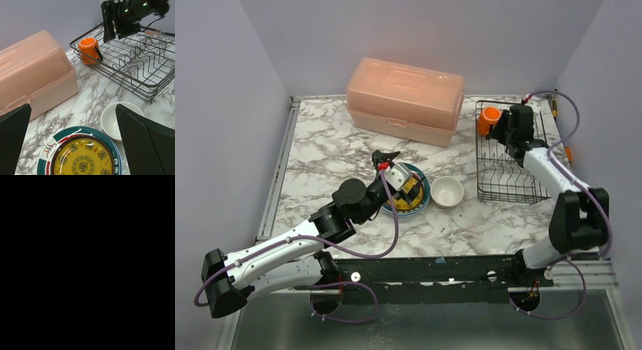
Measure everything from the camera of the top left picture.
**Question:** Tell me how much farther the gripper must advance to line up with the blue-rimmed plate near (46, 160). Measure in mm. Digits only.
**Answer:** 11

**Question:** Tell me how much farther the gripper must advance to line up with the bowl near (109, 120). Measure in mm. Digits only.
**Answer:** 120

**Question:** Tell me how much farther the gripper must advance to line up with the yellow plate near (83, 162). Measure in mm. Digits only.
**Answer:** 5

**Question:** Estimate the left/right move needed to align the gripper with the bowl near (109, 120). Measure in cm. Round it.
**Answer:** 10 to the right

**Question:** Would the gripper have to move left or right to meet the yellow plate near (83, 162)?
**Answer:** right

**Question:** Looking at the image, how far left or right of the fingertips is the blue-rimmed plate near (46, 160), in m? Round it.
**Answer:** 0.08 to the left

